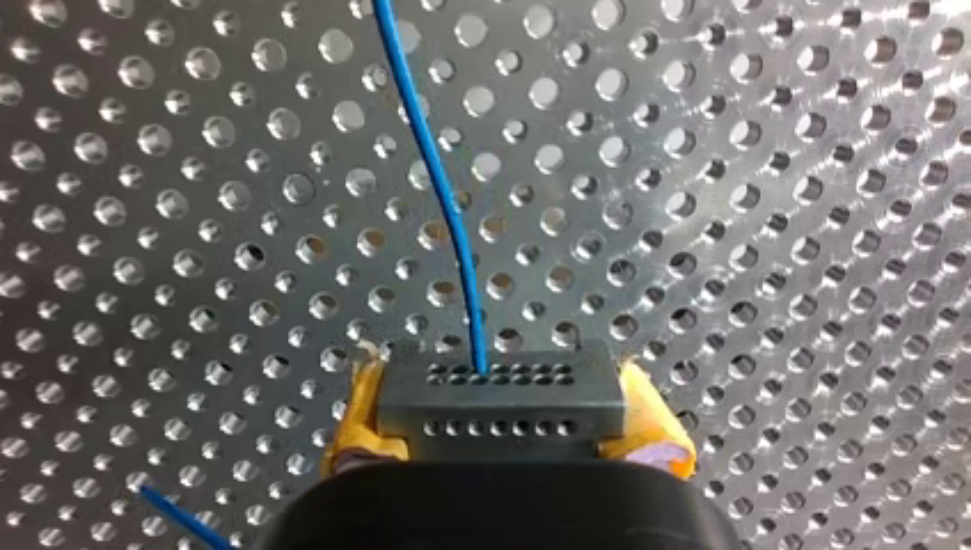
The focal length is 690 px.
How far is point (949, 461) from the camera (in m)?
0.258
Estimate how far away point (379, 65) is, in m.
0.206
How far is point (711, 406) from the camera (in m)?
0.248
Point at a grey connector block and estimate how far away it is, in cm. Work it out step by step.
Position in the image: (534, 411)
Edges: (379, 401), (621, 401)
Size in the image = 621 - 379 = 242 px
Physical size ~ 4.1 cm
Depth = focal length * physical size / size in the image = 690 * 4.1 / 242 = 11.7 cm
